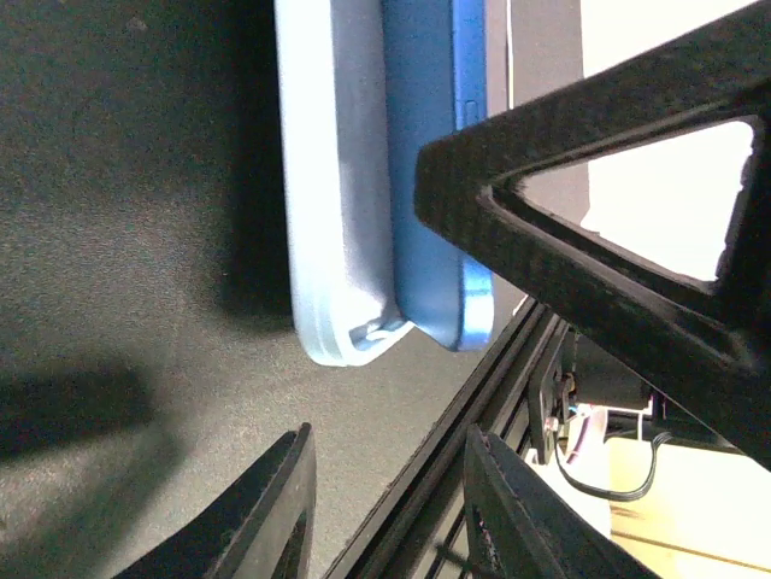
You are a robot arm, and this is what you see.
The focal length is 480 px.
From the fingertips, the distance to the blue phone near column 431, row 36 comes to 8.8 centimetres.
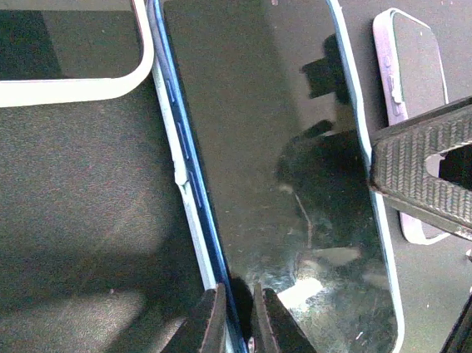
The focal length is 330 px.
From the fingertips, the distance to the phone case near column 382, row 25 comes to 19.1 centimetres.
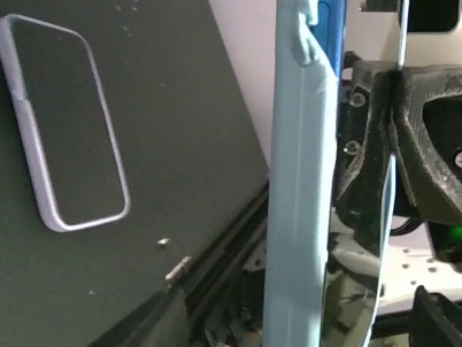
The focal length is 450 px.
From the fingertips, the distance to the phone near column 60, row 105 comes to 28.6 centimetres.
